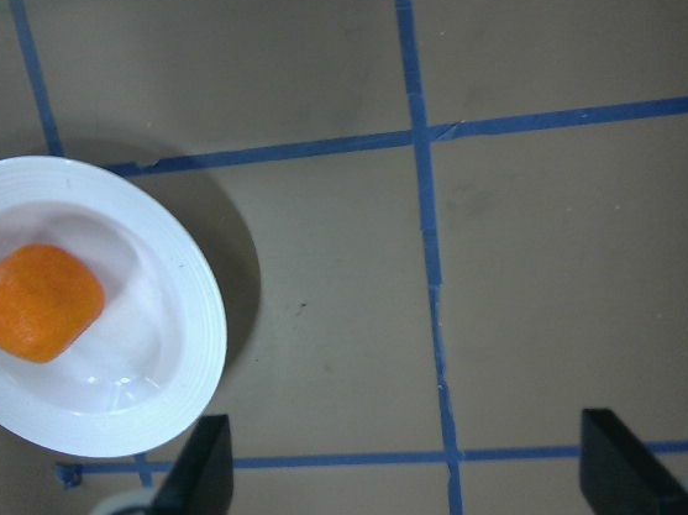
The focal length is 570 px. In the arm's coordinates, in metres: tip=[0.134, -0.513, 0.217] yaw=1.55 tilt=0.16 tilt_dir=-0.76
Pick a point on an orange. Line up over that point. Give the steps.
Orange: pixel (37, 299)
Where the gripper would land: (413, 229)
Gap right in the image: about -0.227 m
Gap up in the image: about -0.029 m
Image right, in the arm's axes = (cos(yaw), sin(yaw)) = (cos(1.55), sin(1.55)) = (0.021, 1.000)
Image up, in the arm's axes = (-sin(yaw), cos(yaw)) = (-1.000, 0.021)
Move = gap right * image right + gap up * image up = -0.227 * (0.021, 1.000) + (-0.029) * (-1.000, 0.021) = (0.024, -0.228) m
Goal = tip + move = (0.134, -0.513) + (0.024, -0.228) = (0.158, -0.741) m
Length of the move = sqrt(0.024^2 + (-0.228)^2) = 0.229 m
Lined up already (within 0.02 m)? 0.229 >= 0.02, so no
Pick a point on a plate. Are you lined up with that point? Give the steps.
Plate: pixel (136, 379)
Where the gripper would land: (413, 229)
Gap right in the image: about -0.203 m
Gap up in the image: about -0.113 m
Image right, in the arm's axes = (cos(yaw), sin(yaw)) = (cos(1.55), sin(1.55)) = (0.021, 1.000)
Image up, in the arm's axes = (-sin(yaw), cos(yaw)) = (-1.000, 0.021)
Move = gap right * image right + gap up * image up = -0.203 * (0.021, 1.000) + (-0.113) * (-1.000, 0.021) = (0.109, -0.205) m
Goal = tip + move = (0.134, -0.513) + (0.109, -0.205) = (0.243, -0.718) m
Length of the move = sqrt(0.109^2 + (-0.205)^2) = 0.232 m
Lined up (within 0.02 m)? 0.232 >= 0.02, so no
